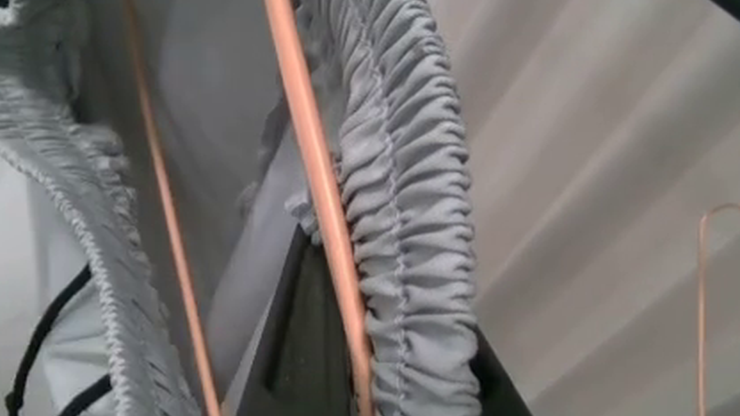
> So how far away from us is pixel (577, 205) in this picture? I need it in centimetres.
About 120.7 centimeters from the camera.
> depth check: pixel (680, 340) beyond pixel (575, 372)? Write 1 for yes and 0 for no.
0
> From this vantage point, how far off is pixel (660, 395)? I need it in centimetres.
Depth: 114.5 centimeters.
